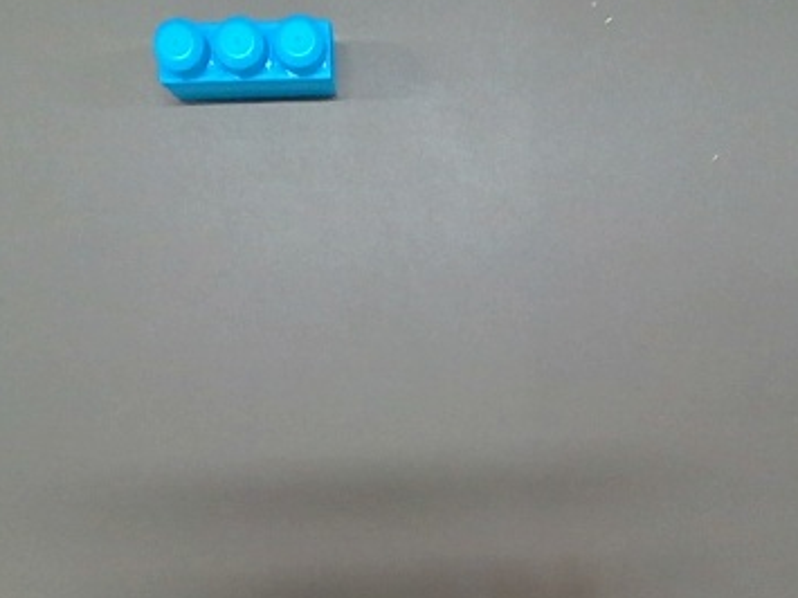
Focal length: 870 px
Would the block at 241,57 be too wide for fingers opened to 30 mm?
yes

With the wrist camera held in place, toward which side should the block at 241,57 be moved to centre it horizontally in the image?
right

